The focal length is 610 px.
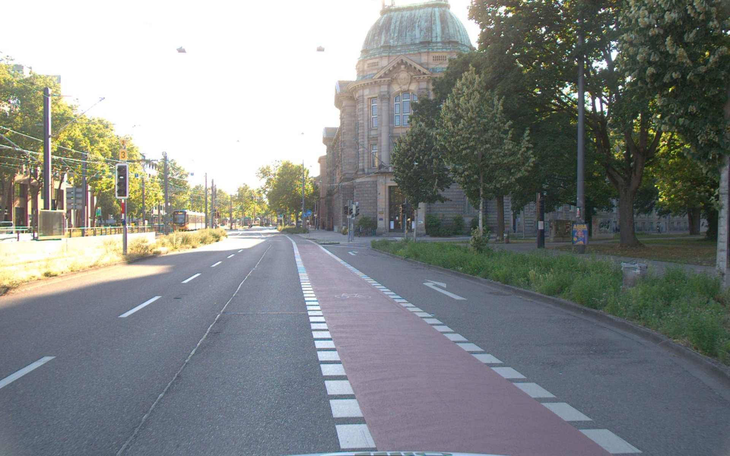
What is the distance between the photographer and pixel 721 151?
1043 centimetres

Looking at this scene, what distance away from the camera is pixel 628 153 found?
30.0 metres

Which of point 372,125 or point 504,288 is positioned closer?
point 504,288

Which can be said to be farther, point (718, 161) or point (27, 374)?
point (718, 161)

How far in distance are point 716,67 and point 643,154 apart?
1926 centimetres

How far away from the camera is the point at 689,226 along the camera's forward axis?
57.1 meters

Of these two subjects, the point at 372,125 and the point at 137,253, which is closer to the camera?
the point at 137,253

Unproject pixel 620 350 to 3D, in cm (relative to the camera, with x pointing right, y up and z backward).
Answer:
(317, -154, -782)

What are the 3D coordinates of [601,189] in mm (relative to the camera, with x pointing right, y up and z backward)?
(14154, 2030, -37707)

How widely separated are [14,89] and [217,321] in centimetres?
7471

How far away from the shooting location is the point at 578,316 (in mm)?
10778

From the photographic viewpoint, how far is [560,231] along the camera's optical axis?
41026mm

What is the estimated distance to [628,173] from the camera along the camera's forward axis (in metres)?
29.8

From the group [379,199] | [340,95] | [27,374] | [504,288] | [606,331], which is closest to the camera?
[27,374]

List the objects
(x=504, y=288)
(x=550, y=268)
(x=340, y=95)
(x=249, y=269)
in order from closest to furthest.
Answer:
(x=504, y=288)
(x=550, y=268)
(x=249, y=269)
(x=340, y=95)

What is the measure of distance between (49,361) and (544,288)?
1022cm

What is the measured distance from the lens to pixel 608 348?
8026 mm

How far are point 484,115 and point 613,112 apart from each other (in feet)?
22.3

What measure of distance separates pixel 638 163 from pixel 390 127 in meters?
44.5

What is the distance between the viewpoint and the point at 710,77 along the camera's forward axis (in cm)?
1039

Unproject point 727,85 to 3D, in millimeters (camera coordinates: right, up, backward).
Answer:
(5919, 2193, -10182)

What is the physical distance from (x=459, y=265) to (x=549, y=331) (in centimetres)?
1089

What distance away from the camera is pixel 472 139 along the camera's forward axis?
75.4 ft
